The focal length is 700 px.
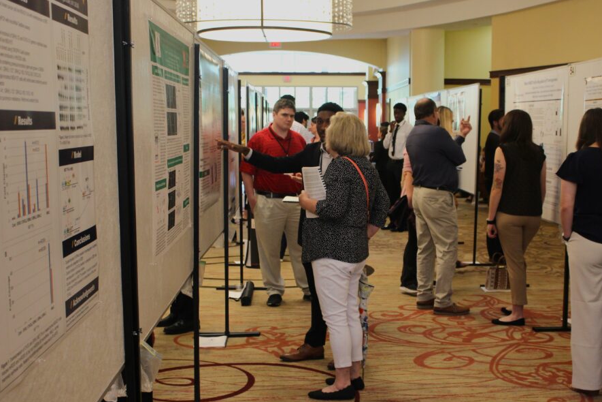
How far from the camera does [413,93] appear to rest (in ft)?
48.5

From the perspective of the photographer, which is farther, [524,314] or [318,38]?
[318,38]

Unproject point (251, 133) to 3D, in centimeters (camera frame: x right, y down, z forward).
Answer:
(-54, -74, 770)

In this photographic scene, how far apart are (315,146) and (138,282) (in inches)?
114

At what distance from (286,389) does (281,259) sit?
12.9ft

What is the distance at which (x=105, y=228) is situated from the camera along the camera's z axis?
1679 millimetres

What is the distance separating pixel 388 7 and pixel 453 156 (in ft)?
31.2

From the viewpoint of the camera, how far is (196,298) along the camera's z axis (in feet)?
10.8

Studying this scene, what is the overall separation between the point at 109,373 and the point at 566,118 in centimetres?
418

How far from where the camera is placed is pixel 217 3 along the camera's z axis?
5670 millimetres

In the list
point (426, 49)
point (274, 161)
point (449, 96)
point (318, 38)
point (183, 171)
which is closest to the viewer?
point (183, 171)

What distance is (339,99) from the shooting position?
94.9 feet

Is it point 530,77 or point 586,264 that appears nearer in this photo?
point 586,264

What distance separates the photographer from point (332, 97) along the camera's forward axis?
2866cm

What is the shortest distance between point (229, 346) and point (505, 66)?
9.23m

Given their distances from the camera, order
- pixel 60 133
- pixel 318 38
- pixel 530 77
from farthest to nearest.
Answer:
pixel 318 38
pixel 530 77
pixel 60 133

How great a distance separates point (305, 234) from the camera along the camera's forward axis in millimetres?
3781

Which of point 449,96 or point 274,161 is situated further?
point 449,96

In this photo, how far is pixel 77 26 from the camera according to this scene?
1.45m

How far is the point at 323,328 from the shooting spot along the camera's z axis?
4.46m

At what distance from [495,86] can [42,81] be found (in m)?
12.1

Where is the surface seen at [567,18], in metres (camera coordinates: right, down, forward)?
(4.13, -2.82, 10.85)

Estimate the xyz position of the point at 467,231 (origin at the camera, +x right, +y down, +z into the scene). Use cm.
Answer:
(248, 45, 1039)
